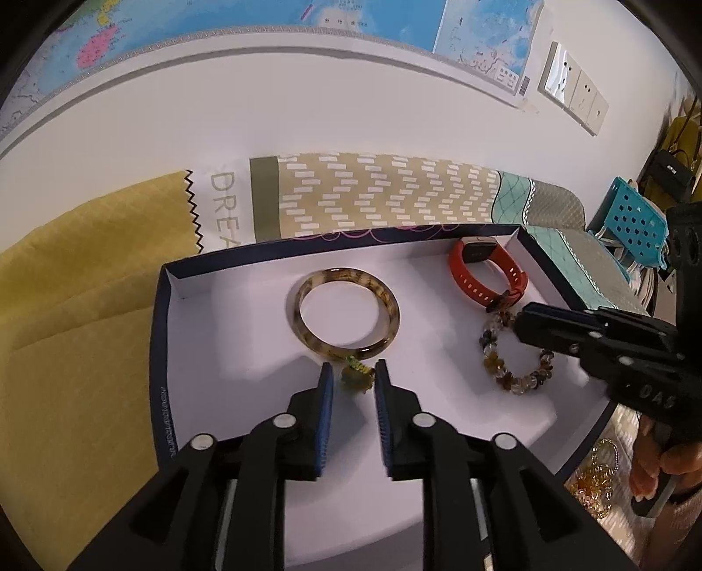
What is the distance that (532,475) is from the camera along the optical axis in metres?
0.049

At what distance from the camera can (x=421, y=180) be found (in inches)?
9.61

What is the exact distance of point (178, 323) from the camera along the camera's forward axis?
0.427 ft

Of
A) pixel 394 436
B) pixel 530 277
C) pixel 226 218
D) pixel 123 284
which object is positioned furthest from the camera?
pixel 530 277

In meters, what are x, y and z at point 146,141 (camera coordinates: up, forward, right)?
(0.126, 0.134, -0.159)

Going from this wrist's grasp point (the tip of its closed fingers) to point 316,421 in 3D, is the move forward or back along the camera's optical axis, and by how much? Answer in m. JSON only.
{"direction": "back", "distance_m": 0.051}

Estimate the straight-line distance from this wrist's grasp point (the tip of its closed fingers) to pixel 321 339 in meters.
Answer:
0.027

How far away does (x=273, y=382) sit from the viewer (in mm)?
127

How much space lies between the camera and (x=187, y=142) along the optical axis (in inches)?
6.04

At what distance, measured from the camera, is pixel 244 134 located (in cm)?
17.0

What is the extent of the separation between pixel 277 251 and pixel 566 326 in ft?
0.551

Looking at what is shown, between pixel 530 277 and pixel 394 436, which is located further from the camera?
pixel 530 277

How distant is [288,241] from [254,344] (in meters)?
0.061

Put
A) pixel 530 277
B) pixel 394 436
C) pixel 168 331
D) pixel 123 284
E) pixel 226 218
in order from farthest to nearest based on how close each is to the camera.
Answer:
pixel 530 277 → pixel 226 218 → pixel 123 284 → pixel 168 331 → pixel 394 436

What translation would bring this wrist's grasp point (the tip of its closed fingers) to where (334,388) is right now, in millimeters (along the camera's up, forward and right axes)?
(-8, 0, -9)

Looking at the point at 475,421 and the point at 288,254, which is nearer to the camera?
the point at 475,421

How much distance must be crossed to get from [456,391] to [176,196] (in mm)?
238

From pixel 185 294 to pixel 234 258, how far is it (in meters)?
0.038

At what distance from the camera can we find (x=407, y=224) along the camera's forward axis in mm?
275

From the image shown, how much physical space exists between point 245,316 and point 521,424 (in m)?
0.181

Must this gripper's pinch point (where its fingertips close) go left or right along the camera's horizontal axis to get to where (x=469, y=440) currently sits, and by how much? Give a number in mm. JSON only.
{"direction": "right", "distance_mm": 37}

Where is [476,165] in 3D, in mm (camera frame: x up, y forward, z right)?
(169, 274, 154)

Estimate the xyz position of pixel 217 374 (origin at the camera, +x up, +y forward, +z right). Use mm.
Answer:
(-36, 123, -69)

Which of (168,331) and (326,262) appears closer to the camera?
(168,331)

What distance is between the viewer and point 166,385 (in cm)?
9.7

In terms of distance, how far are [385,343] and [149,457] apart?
143 millimetres

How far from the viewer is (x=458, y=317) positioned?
173 millimetres
